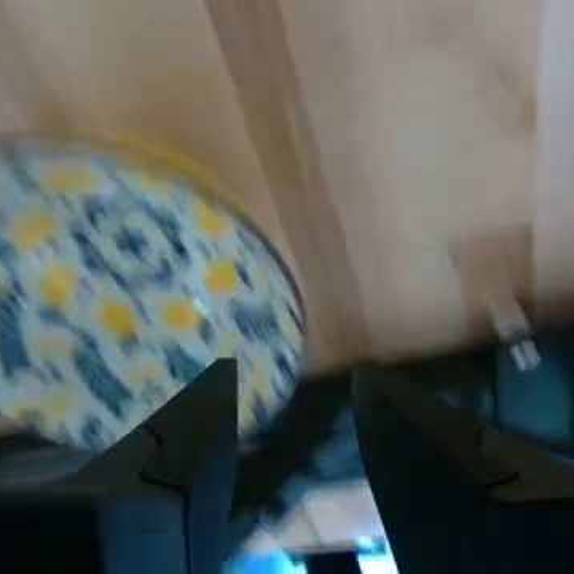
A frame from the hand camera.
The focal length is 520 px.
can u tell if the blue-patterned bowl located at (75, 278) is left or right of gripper Left.
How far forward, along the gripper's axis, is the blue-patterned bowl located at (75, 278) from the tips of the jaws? Around 7.9 cm.
